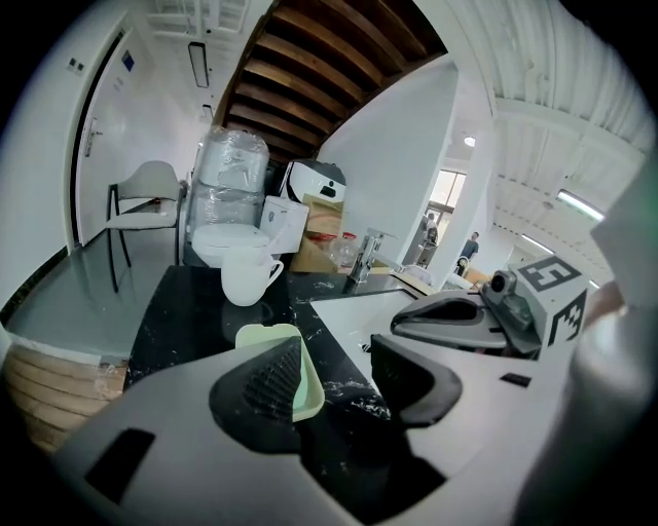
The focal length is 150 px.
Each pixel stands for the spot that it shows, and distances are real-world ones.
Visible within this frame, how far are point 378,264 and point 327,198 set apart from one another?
74.6 cm

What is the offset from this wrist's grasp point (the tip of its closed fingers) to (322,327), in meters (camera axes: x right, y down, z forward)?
(-0.028, 0.062, 0.156)

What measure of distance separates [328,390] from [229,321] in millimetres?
174

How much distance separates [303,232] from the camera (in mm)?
1114

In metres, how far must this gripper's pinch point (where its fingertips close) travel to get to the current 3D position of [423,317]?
0.091

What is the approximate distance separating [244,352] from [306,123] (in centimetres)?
229.8

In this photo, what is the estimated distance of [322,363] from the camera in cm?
19.9

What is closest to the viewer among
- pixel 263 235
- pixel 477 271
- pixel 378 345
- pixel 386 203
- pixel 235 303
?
pixel 378 345

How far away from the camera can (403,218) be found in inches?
43.88

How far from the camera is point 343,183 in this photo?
4.577ft

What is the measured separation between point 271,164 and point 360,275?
202.5cm

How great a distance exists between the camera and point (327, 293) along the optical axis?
1.252 feet

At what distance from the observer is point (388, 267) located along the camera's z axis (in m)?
1.173

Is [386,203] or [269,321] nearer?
[269,321]

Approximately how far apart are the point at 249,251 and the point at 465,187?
7.006ft

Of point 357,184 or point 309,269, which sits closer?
point 309,269

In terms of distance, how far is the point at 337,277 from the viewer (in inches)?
19.03

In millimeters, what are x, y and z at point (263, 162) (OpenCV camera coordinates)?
(-552, -796, 1042)

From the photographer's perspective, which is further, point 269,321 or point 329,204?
point 329,204

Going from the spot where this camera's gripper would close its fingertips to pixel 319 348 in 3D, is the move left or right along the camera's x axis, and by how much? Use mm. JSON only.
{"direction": "left", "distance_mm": 30}

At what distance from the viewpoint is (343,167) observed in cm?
155.7

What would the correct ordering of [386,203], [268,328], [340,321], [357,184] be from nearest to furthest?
1. [268,328]
2. [340,321]
3. [386,203]
4. [357,184]

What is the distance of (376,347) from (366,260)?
0.408 m

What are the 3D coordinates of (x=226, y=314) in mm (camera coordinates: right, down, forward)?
(-170, 83, 212)

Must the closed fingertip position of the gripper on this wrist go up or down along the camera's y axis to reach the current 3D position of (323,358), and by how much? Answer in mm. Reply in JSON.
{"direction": "down", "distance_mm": 87}

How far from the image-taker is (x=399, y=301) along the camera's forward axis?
576 millimetres

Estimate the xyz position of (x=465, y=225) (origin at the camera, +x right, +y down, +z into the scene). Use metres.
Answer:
(1.441, -0.412, 1.373)
